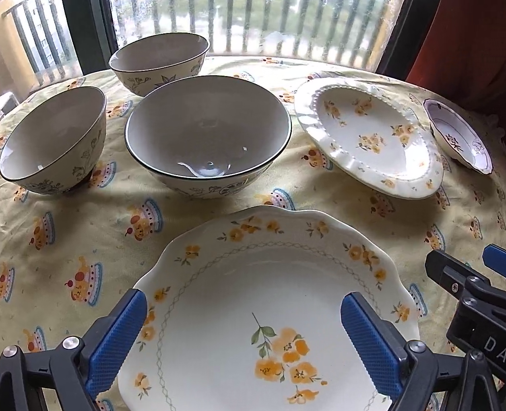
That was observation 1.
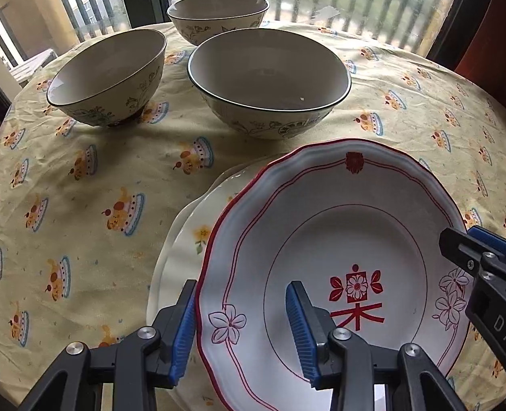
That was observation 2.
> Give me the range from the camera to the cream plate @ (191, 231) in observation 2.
13.9 centimetres.
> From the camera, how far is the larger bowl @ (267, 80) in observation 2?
20.9 centimetres.
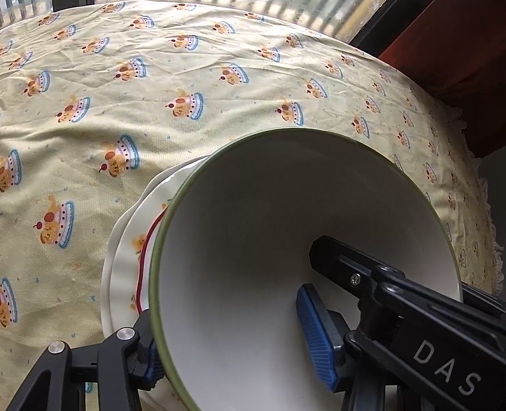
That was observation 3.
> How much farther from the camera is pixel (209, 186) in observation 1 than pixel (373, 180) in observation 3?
4.5 centimetres.
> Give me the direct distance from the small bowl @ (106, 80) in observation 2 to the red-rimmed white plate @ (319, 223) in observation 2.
26.1 centimetres.
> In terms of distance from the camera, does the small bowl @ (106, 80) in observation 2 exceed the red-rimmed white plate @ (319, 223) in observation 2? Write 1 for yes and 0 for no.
1
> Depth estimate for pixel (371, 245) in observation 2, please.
13.5 centimetres.
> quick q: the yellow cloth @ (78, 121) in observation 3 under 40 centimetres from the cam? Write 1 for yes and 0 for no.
1
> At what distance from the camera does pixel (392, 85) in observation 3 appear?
42.7 centimetres.
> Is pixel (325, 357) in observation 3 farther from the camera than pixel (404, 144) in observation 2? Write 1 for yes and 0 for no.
0
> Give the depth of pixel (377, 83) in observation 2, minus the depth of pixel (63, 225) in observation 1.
9.0 centimetres.
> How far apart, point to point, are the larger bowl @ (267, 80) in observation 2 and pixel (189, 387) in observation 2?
24.2 centimetres.
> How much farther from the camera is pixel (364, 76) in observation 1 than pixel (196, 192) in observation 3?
31.1 centimetres.
